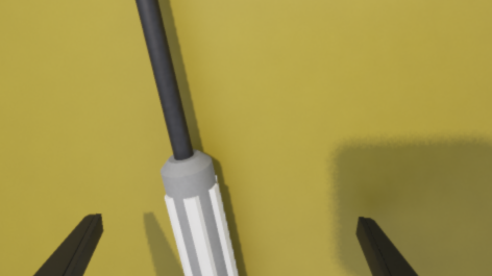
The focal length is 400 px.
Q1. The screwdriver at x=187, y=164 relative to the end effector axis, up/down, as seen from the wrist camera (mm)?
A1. up by 15

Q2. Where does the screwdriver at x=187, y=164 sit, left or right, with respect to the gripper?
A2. left

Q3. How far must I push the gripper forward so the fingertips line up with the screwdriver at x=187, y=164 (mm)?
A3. 8

